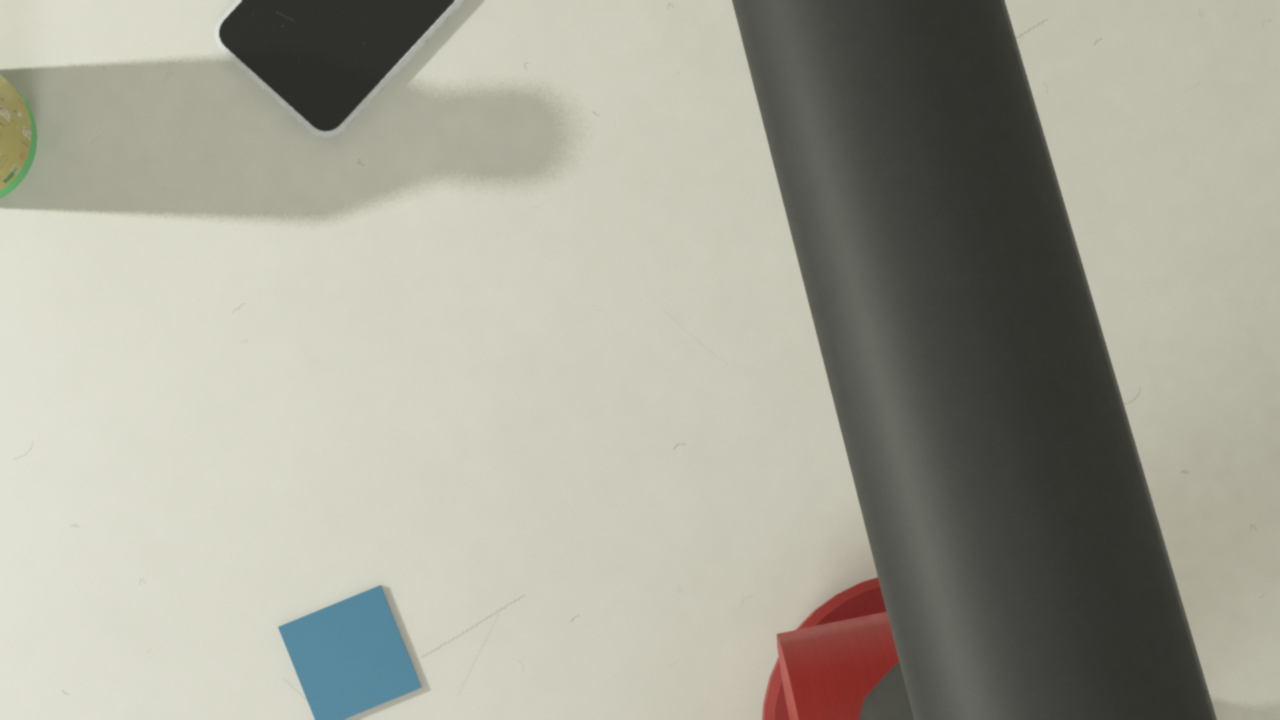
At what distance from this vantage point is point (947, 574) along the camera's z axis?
2.977ft

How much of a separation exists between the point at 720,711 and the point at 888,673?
15.9 cm

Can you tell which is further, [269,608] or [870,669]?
[269,608]

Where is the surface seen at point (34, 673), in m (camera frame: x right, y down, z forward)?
(-0.251, 0.130, 1.483)

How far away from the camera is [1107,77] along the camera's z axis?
1.504 meters

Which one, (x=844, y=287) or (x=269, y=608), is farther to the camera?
(x=269, y=608)

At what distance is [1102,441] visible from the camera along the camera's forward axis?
92.3 cm

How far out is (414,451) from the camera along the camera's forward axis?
149.1 cm

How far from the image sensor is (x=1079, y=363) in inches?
36.76

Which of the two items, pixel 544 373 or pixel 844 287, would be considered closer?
pixel 844 287

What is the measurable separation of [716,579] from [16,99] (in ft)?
1.144

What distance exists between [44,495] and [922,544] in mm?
657

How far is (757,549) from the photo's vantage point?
148.7cm

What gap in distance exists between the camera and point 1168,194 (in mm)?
1500

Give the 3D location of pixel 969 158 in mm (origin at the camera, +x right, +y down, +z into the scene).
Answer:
(88, -54, 954)

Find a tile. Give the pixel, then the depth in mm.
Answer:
(350, 656), 1481 mm

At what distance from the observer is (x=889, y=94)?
963 millimetres

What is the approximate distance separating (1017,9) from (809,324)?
160mm
